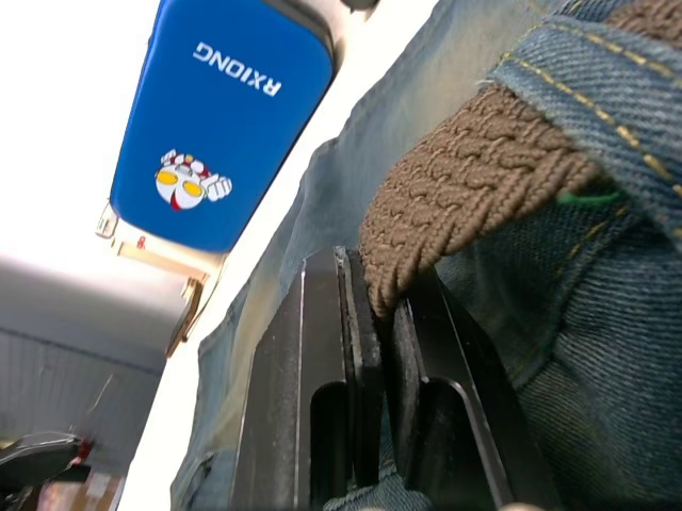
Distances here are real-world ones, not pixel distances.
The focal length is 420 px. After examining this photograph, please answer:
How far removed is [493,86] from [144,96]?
572mm

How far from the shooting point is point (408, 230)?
66 millimetres

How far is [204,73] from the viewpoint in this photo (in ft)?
1.694

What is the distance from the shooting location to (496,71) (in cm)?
6.8

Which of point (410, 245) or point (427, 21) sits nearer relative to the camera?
point (410, 245)

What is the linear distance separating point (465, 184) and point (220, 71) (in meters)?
0.528

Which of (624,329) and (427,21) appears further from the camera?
(427,21)

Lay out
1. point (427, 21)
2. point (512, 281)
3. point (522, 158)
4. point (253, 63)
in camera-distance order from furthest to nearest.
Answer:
point (253, 63), point (427, 21), point (512, 281), point (522, 158)

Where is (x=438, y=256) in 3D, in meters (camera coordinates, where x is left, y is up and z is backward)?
(-0.015, -0.001, -0.061)

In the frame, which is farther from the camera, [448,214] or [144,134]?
[144,134]

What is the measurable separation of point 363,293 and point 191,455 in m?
0.423

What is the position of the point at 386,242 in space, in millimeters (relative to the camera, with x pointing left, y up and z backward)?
(-8, 2, -70)

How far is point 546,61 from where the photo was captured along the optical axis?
62mm

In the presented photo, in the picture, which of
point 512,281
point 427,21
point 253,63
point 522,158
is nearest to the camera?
point 522,158

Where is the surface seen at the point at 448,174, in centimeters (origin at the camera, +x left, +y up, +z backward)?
(-1.7, 1.2, -6.4)

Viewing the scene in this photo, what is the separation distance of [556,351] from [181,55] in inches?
21.47

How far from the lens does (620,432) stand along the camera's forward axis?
0.065 meters

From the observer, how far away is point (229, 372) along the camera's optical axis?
16.66 inches

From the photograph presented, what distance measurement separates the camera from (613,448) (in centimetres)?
6.7

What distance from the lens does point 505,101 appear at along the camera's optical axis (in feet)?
0.210

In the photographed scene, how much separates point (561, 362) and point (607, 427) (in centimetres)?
1.3

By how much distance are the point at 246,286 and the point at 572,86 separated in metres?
0.458

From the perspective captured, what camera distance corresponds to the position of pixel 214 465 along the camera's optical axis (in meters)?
0.342
